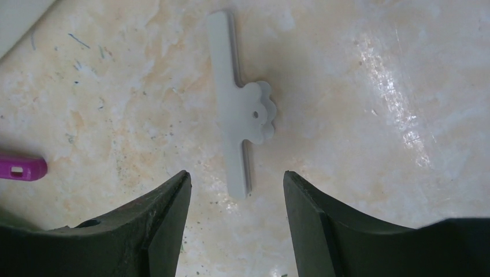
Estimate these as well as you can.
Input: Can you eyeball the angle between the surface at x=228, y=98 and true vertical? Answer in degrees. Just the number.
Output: 68
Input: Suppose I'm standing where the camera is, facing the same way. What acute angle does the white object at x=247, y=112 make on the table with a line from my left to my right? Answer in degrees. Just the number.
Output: 84
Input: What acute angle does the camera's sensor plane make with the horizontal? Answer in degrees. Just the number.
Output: 22
